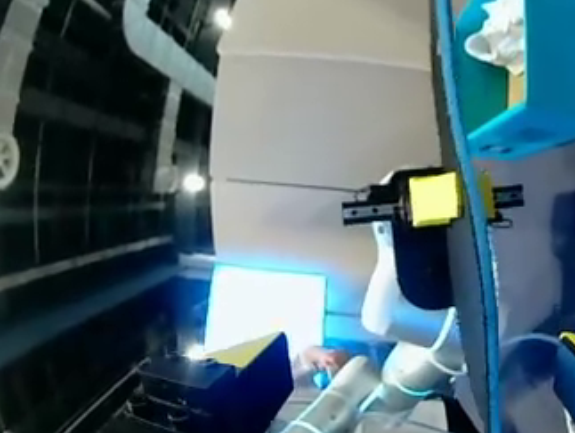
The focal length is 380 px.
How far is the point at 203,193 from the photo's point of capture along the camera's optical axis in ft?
20.531

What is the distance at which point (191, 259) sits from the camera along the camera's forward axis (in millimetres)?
6350

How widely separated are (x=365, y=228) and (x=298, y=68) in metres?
0.934

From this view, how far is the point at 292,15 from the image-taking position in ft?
6.100

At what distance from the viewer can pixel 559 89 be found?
1.100ft

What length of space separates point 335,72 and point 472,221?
5.954ft

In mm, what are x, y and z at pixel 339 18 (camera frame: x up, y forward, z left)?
(1055, 1817, -210)

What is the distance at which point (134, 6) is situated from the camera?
4.302 metres

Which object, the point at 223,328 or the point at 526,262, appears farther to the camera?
the point at 223,328

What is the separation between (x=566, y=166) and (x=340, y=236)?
1.643 meters

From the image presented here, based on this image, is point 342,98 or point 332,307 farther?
point 332,307

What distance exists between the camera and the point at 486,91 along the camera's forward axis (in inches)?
26.99

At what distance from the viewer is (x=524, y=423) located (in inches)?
19.67

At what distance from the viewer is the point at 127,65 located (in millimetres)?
4631

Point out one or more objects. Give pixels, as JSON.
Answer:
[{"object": "insole", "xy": [461, 212]}]

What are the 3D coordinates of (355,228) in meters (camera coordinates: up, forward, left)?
(-0.068, 2.045, -0.372)

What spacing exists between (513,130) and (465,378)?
0.711 meters

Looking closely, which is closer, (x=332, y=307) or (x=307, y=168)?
(x=307, y=168)
